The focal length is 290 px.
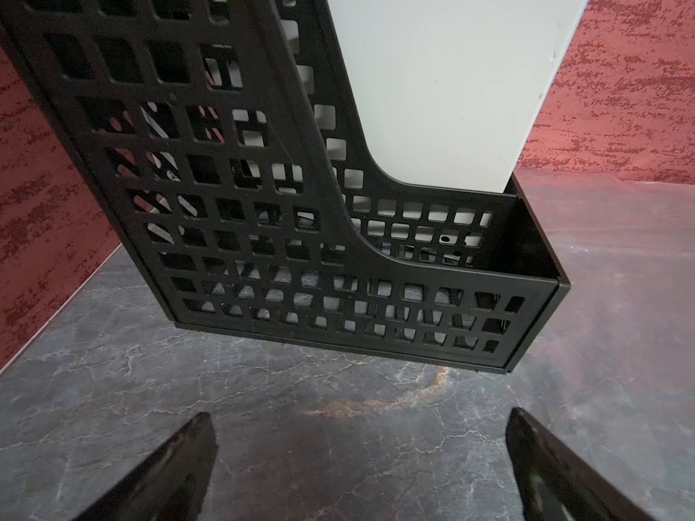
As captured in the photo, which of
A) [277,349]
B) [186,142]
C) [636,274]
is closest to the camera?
[186,142]

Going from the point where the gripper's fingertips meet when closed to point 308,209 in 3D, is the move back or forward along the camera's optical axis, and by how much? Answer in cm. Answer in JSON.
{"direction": "forward", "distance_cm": 5.9}

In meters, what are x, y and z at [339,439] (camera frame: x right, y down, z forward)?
(-0.005, 0.103, 0.181)

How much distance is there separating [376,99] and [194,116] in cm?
11.1

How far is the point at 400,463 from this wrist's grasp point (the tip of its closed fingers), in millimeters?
102

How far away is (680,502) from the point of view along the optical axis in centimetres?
15.6

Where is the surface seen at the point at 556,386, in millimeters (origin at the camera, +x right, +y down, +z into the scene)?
(149, 84, 202)

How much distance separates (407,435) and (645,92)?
474 mm

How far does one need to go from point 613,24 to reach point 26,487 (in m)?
0.60

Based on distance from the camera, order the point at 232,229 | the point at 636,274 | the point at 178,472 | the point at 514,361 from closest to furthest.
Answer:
the point at 178,472
the point at 232,229
the point at 514,361
the point at 636,274

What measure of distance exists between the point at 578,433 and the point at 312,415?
170 millimetres

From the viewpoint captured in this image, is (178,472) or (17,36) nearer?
(178,472)

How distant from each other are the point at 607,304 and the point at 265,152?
30.8 cm

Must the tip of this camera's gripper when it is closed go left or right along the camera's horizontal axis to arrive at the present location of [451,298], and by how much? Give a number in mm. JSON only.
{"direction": "right", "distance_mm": 59}

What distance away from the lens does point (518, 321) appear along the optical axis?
0.17 metres

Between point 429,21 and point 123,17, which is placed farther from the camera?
point 429,21

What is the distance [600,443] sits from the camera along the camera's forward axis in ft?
0.58

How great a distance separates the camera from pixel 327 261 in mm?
170

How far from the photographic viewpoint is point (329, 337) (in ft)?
0.70

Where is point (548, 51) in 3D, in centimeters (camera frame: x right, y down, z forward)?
(10.3, -10.1, 14.4)

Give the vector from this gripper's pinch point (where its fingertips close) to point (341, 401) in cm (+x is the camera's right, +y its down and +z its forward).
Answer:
(-0.8, 3.8, 10.0)

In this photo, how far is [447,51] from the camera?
6.23 inches

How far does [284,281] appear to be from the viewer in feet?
0.61

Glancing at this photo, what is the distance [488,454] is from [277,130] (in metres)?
0.20

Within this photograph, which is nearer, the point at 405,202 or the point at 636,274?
the point at 405,202

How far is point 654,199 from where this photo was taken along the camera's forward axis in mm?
361

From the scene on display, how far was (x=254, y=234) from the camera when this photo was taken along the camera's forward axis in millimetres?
164
